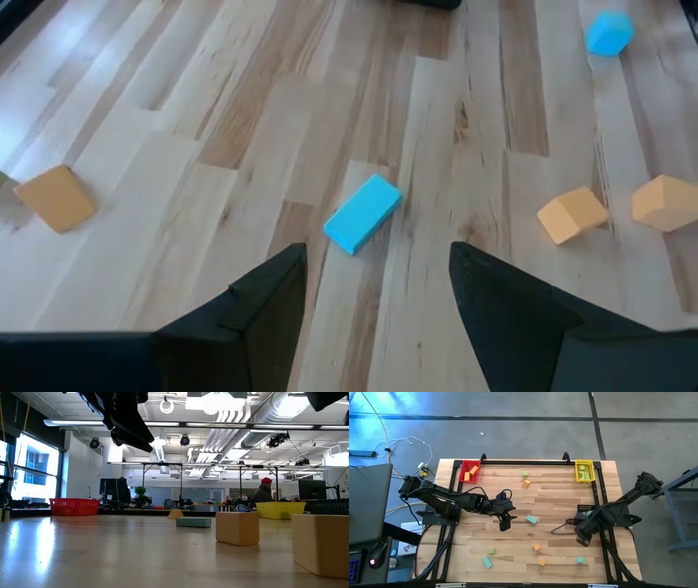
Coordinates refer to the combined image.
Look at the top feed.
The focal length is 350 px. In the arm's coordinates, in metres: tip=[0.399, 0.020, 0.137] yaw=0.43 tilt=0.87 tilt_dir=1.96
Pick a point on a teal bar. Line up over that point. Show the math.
Teal bar: at (363, 214)
Going straight down, the gripper lands at: (358, 336)
Gap right in the image ≈ 0.003 m
Gap up in the image ≈ 0.084 m
Image right, in the arm's axes = (cos(yaw), sin(yaw)) = (cos(0.43), sin(0.43)) = (0.909, 0.417)
Image up, in the arm's axes = (-sin(yaw), cos(yaw)) = (-0.417, 0.909)
Move = gap right × image right + gap up × image up = 0.003 × (0.909, 0.417) + 0.084 × (-0.417, 0.909) = (-0.032, 0.078) m
Goal = tip + move = (0.399, 0.020) + (-0.032, 0.078) = (0.367, 0.098) m
Distance to move = √((-0.032)² + 0.078²) = 0.084 m
Lined up to begin with (within 0.02 m)? 0.084 ≥ 0.02, so no
